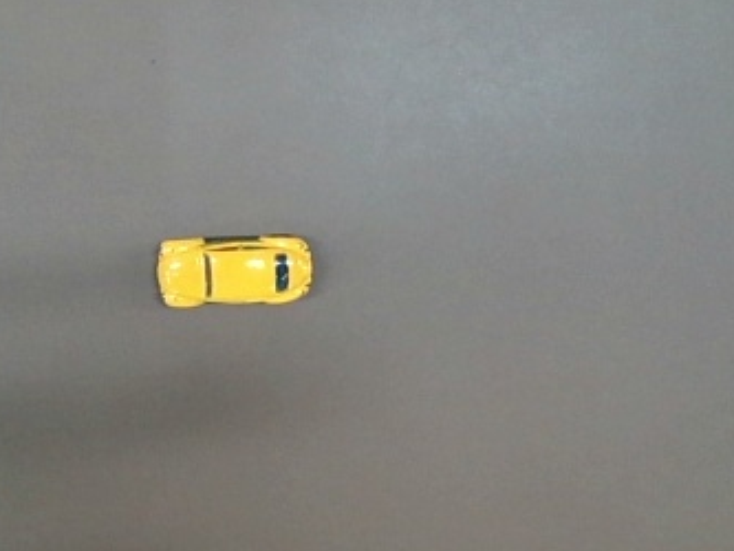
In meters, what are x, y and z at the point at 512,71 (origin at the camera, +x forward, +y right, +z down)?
(0.588, 0.099, -0.140)

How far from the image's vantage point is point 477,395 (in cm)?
61.7

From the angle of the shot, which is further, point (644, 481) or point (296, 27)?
point (644, 481)

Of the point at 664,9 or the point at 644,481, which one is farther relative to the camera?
the point at 644,481

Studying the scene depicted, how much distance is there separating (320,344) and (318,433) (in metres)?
0.065

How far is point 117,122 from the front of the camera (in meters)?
0.579

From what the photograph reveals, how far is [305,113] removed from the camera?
585mm

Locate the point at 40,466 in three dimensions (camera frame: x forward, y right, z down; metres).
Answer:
(0.608, -0.237, 0.138)

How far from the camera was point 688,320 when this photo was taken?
2.025ft

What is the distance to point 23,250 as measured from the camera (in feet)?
1.927

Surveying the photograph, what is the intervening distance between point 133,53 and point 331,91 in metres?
0.137

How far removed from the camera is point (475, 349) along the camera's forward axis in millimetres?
612

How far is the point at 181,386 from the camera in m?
0.606

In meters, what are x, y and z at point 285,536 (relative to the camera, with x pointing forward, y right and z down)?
(0.625, -0.060, 0.192)

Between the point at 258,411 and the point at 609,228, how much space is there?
0.280m

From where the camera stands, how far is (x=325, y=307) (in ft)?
1.980

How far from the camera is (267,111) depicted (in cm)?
58.3

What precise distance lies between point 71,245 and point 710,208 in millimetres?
449

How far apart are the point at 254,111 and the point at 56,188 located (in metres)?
0.148

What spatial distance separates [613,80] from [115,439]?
1.420 ft
